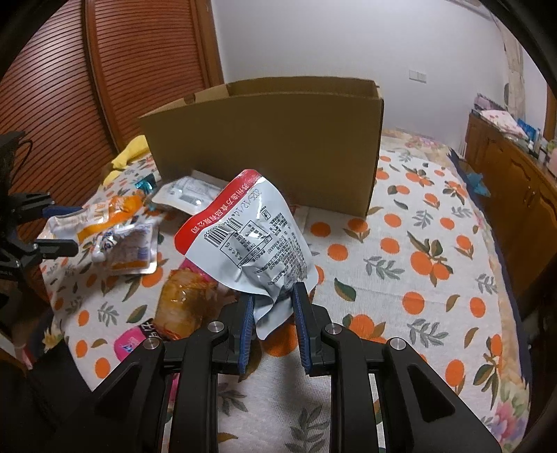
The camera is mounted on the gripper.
The camera is separated from the spot at pixel (327, 225) by 20.9 cm.
The nearer to the camera, of the spot at pixel (324, 51) and the spot at pixel (335, 251), is the spot at pixel (335, 251).
From the lens, the spot at pixel (278, 158) is about 20.1 cm away.
